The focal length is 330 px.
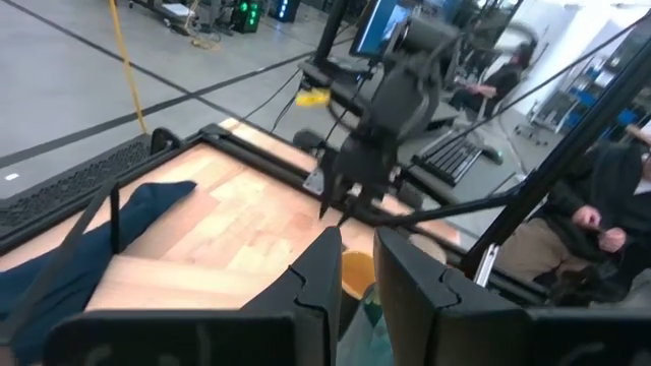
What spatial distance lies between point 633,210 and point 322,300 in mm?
2014

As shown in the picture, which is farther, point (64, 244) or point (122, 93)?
point (122, 93)

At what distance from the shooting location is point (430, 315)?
6.0 centimetres

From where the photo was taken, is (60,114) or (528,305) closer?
(528,305)

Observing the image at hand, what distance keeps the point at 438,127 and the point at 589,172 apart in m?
0.960

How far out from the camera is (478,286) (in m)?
0.066

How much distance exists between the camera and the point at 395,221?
793mm

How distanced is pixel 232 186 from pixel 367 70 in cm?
75.6

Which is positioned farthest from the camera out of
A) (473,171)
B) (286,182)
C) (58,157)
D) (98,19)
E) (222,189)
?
(98,19)

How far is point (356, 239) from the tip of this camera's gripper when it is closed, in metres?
0.656

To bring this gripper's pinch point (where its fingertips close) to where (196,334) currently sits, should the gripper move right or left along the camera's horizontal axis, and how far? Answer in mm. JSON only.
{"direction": "left", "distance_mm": 24}

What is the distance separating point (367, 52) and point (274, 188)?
60.1 centimetres

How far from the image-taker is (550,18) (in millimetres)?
4507

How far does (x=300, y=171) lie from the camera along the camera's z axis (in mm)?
863

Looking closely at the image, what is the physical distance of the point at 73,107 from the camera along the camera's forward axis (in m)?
2.272

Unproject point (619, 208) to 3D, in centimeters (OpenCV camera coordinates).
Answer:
(137.5, 10.7, 153.6)

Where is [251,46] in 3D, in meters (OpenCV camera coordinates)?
(-1.115, -2.042, 4.779)

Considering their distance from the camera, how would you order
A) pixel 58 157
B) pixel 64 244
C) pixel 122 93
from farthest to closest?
pixel 122 93
pixel 58 157
pixel 64 244

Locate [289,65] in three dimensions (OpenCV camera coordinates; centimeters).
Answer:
(-56.0, -173.9, 473.1)

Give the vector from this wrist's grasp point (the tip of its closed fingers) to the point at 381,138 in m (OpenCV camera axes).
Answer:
(0.051, -0.073, 0.268)

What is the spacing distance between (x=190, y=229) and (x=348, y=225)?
1.156 feet

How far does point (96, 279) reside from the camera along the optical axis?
16.13 inches

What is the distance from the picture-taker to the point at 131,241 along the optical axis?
52.2 cm

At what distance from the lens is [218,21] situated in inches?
188.91

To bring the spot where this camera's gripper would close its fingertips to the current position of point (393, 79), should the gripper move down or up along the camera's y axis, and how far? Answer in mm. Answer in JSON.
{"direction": "up", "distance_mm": 135}

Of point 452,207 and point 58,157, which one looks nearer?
point 452,207

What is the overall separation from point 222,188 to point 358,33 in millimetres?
659
